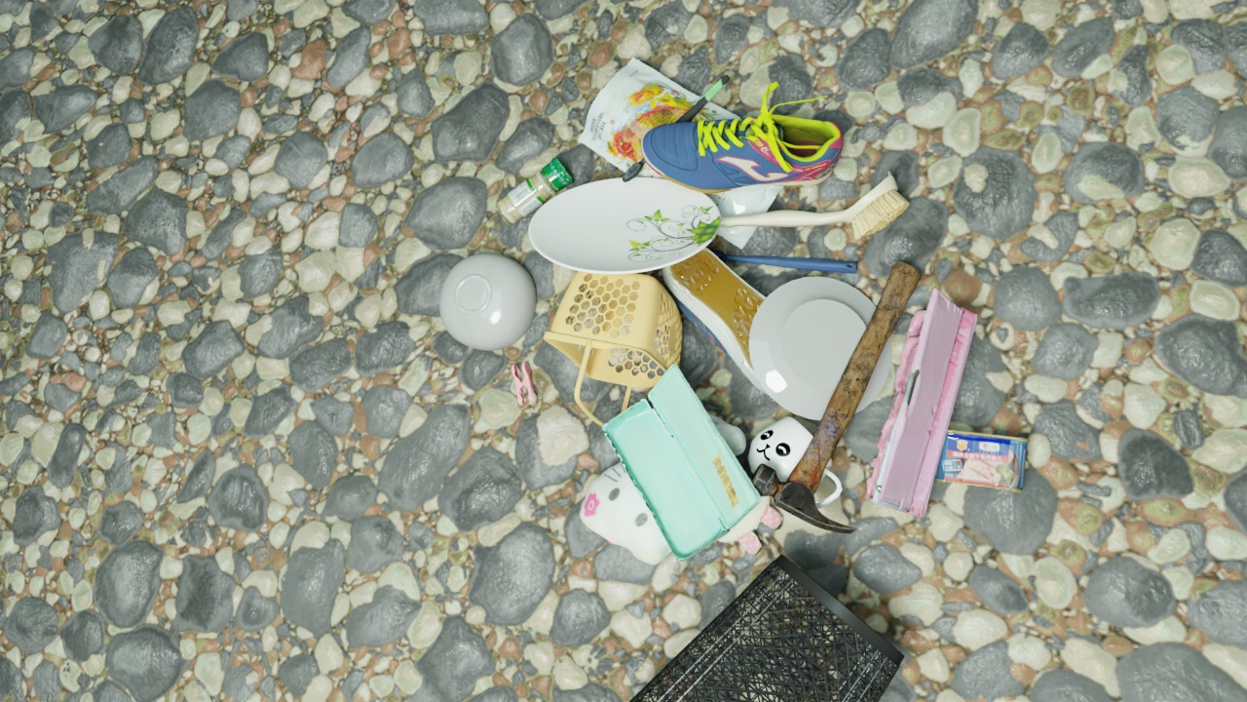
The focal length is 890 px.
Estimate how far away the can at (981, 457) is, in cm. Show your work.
Endpoints: (941, 454), (1025, 465)
Actual size ~ 9.4 cm
Size in the image = sqrt((1025 - 941)**2 + (465 - 454)**2) = 85 px
Depth = focal length * actual size / size in the image = 890 * 9.4 / 85 = 98.4 cm
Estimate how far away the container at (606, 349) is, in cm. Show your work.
Endpoints: (599, 273), (600, 425)
Actual size ~ 18.2 cm
Size in the image = sqrt((600 - 599)**2 + (425 - 273)**2) = 152 px
Depth = focal length * actual size / size in the image = 890 * 18.2 / 152 = 106.6 cm
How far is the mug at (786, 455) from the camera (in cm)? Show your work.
Endpoints: (750, 441), (842, 488)
Actual size ~ 11.9 cm
Size in the image = sqrt((842 - 750)**2 + (488 - 441)**2) = 103 px
Depth = focal length * actual size / size in the image = 890 * 11.9 / 103 = 102.8 cm
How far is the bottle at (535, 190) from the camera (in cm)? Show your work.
Endpoints: (502, 216), (566, 168)
Actual size ~ 10.9 cm
Size in the image = sqrt((566 - 502)**2 + (216 - 168)**2) = 80 px
Depth = focal length * actual size / size in the image = 890 * 10.9 / 80 = 121.3 cm
